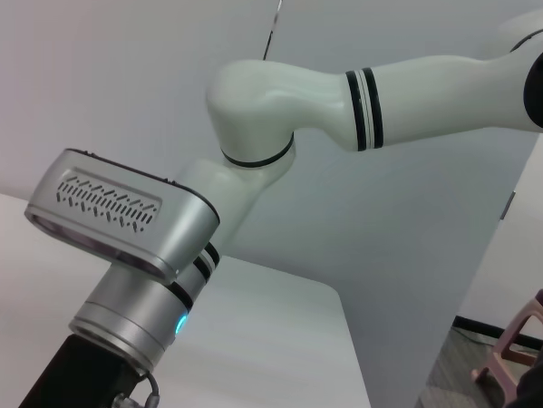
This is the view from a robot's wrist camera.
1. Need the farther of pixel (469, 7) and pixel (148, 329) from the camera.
Pixel (469, 7)
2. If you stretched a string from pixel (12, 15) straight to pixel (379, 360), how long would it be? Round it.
Around 0.74 metres
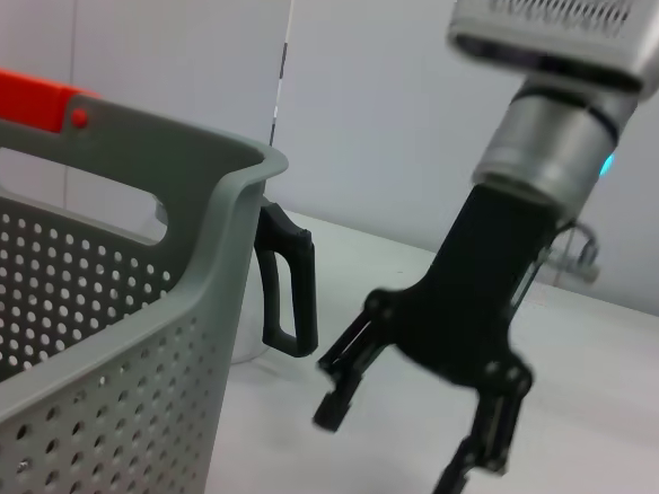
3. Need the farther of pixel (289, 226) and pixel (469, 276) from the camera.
Pixel (289, 226)
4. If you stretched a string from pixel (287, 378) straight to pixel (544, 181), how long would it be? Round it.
Around 0.26 metres
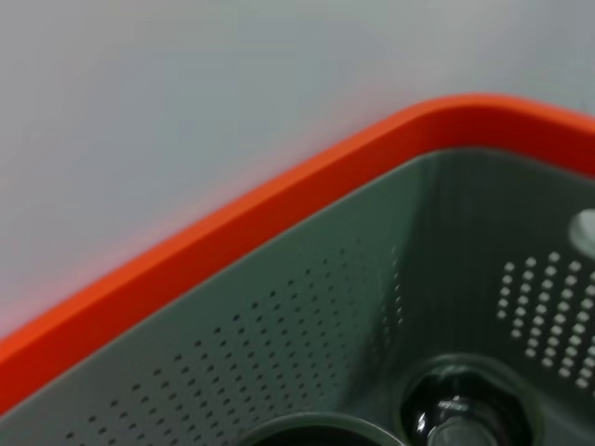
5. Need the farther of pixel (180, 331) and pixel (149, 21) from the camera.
Pixel (180, 331)
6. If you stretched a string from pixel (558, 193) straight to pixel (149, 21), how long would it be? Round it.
Around 0.18 metres
